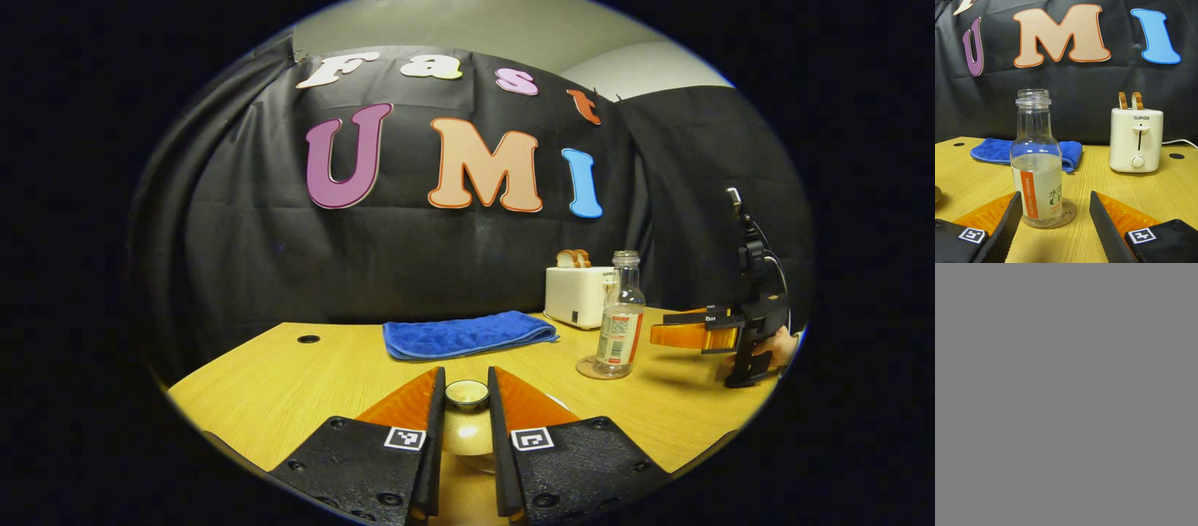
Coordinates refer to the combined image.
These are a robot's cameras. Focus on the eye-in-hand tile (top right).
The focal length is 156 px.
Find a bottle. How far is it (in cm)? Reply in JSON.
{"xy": [1036, 162], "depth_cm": 15.4}
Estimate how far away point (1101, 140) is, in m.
0.586
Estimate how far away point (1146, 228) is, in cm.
6.5
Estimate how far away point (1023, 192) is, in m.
0.159
